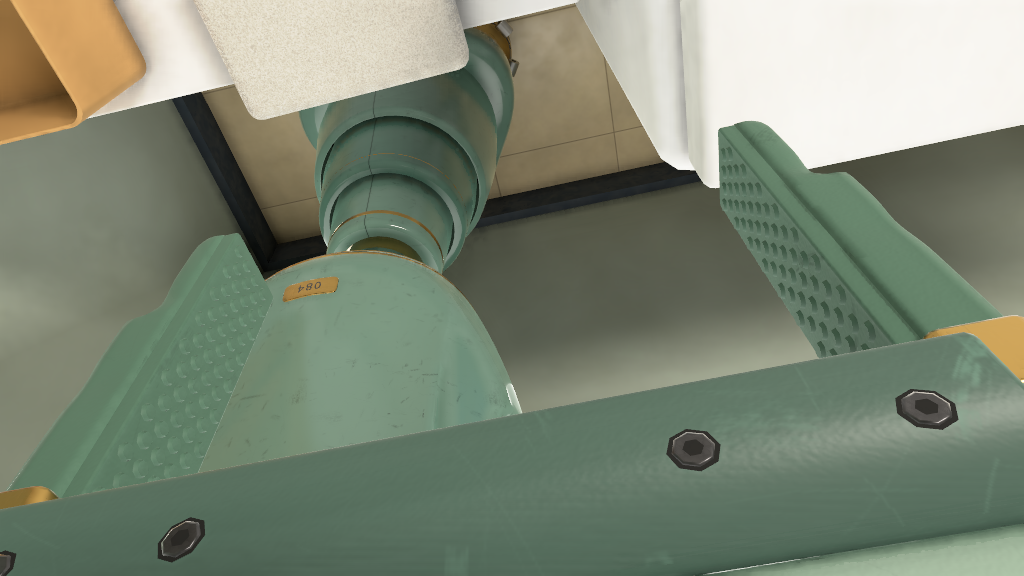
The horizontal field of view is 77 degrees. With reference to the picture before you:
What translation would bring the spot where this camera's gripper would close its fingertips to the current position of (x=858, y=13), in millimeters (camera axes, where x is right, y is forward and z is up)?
(247, 294, 173)

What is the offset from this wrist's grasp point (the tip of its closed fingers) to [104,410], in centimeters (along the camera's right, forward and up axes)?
(-5.8, -4.8, -3.6)

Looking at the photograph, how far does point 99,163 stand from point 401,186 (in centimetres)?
64.7

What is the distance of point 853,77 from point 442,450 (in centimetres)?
51.0

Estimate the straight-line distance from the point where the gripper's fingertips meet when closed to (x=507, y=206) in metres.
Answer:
1.594

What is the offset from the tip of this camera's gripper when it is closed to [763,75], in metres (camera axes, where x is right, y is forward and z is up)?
(0.190, 0.316, 0.138)

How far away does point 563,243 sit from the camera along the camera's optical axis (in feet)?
5.163

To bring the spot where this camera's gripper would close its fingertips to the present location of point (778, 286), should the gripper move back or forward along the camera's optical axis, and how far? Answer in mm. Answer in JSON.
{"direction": "back", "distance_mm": 32}

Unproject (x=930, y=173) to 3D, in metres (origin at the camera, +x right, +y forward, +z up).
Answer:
(0.962, 1.482, 0.263)

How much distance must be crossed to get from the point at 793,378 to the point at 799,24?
0.464 metres

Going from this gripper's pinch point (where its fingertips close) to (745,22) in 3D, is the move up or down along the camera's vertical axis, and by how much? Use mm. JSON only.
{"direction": "up", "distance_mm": 167}

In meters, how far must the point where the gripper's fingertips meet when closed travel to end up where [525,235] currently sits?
1.495

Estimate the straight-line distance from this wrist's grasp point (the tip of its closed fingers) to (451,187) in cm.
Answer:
90.3

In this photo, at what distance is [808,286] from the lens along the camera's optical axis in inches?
4.11

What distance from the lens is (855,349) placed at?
0.093m

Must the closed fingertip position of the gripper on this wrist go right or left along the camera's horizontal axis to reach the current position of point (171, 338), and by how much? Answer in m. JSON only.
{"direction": "left", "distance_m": 0.056}

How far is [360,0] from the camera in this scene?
65.9 centimetres

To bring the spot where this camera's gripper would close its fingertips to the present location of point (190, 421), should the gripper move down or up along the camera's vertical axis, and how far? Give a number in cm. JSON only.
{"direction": "down", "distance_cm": 4.1}

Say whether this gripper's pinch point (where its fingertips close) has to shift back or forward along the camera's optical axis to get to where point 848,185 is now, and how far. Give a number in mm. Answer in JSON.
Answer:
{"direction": "back", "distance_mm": 41}

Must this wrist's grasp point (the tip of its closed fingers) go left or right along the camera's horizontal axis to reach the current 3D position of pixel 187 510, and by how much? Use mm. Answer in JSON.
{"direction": "left", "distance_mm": 26}
